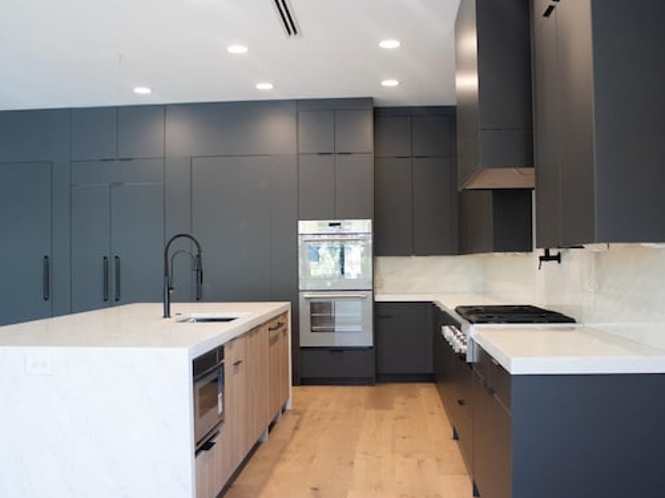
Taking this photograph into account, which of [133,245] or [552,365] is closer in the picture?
[552,365]

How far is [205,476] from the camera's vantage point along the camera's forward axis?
2297 millimetres

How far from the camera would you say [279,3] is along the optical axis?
10.5 feet

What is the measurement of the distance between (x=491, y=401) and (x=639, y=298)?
27.1 inches

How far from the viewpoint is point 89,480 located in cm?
208

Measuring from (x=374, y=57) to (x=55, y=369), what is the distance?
311 cm

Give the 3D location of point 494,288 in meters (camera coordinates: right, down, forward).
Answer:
(1.47, 0.36, 4.91)

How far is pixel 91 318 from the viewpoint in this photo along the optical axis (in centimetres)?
313

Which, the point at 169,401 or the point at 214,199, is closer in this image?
the point at 169,401

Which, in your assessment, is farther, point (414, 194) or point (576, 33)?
point (414, 194)

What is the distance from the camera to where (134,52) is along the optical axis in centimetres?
400

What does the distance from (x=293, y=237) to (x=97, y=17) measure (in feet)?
8.04

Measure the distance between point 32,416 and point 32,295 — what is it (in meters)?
3.82

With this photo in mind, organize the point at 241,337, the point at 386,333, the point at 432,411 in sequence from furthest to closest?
the point at 386,333 → the point at 432,411 → the point at 241,337

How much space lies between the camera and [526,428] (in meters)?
1.75

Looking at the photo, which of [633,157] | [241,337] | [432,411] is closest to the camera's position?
[633,157]

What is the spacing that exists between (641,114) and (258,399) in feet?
8.17

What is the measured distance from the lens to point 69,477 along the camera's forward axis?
2081mm

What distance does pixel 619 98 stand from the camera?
1.67 meters

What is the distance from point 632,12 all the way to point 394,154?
3.81 m

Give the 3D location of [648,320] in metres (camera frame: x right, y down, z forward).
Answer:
(1.16, 0.26, 1.96)

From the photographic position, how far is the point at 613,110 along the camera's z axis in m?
1.67

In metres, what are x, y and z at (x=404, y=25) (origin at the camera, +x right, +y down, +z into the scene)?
(0.47, -1.46, 3.54)
